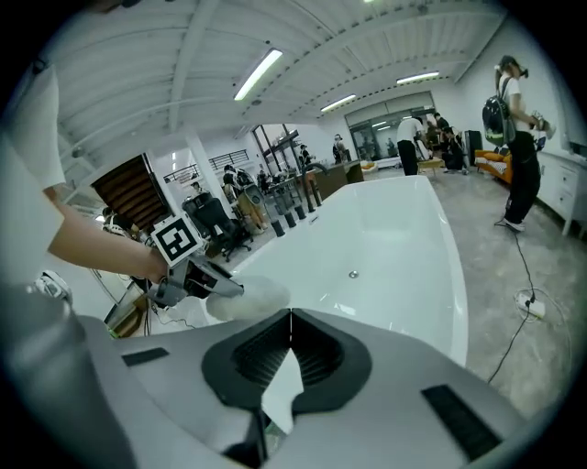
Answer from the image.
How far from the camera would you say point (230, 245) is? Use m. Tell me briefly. Roughly 2.23 m from the viewpoint.
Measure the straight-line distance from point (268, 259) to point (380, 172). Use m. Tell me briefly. About 4.91 m, straight-line.
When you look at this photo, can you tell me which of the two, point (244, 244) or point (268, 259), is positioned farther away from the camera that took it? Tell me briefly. point (244, 244)
